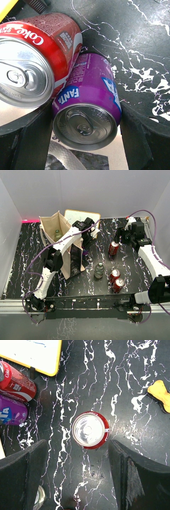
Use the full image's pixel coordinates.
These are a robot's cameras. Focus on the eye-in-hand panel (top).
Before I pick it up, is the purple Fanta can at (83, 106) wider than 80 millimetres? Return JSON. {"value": false}
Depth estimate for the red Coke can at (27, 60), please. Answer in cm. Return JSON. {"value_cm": 8.8}
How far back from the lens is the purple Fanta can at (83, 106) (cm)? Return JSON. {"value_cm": 10.3}
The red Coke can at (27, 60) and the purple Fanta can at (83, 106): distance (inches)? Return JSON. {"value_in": 2.0}
